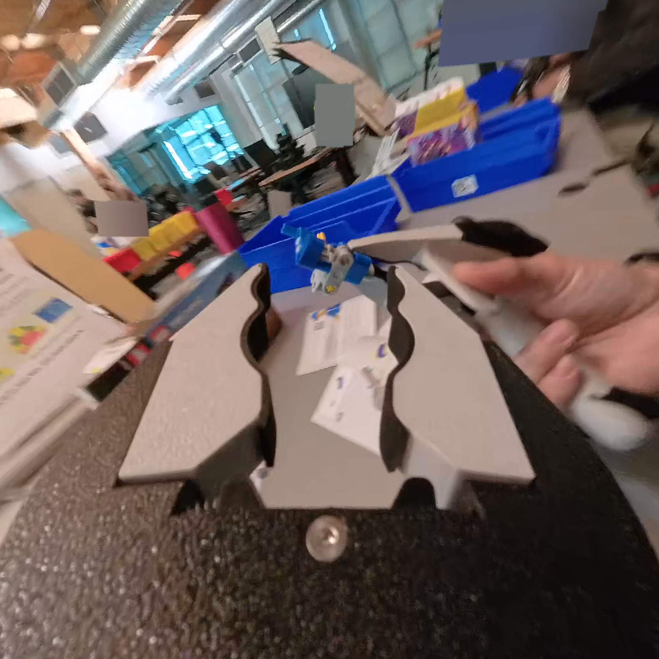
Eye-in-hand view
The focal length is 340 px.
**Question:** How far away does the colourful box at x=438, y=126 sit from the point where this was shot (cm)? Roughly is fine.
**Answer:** 65 centimeters

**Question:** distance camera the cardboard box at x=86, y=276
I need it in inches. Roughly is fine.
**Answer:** 18 inches

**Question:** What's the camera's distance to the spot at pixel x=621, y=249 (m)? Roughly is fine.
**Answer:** 0.34 meters

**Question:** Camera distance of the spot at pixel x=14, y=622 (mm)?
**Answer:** 48 millimeters

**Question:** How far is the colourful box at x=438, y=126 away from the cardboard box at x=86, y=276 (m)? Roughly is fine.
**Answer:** 0.67 meters

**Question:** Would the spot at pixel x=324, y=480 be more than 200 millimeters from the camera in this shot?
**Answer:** Yep

